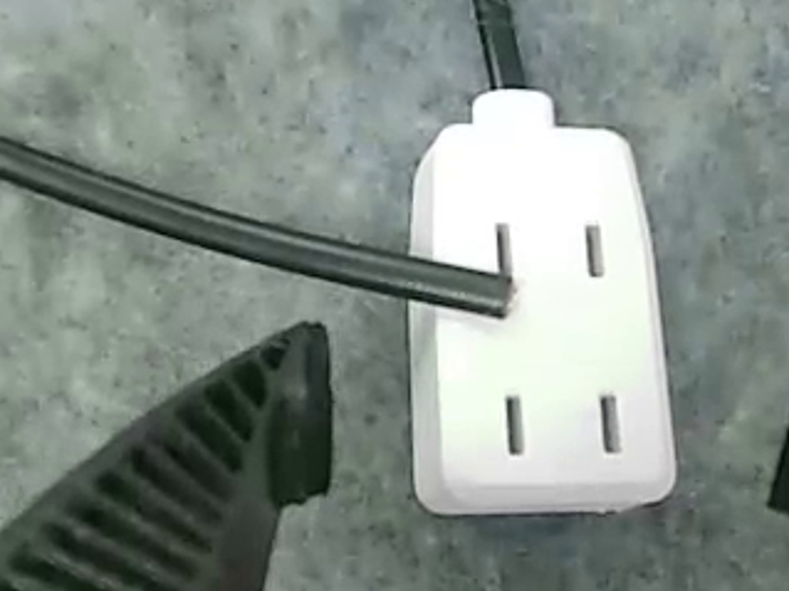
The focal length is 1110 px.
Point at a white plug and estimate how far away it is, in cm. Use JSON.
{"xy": [542, 416], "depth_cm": 13.6}
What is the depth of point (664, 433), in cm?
13.7
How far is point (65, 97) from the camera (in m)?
0.153
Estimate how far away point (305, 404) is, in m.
0.116
